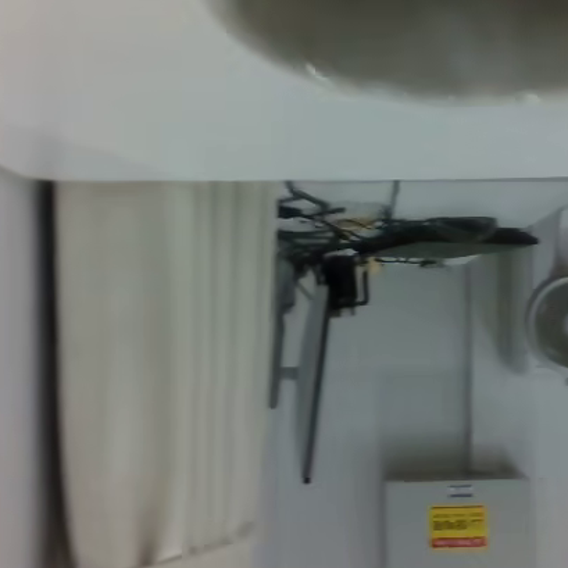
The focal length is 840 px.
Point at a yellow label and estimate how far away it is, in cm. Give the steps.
Pixel: (457, 527)
Edge pixels: (429, 527), (486, 527)
Size in pixels = 486 - 429 = 57 px
Physical size ~ 15.2 cm
Depth = focal length * physical size / size in pixels = 840 * 15.2 / 57 = 224.0 cm
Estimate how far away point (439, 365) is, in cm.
230.0
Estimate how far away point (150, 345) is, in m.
0.67
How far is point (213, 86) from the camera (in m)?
0.41
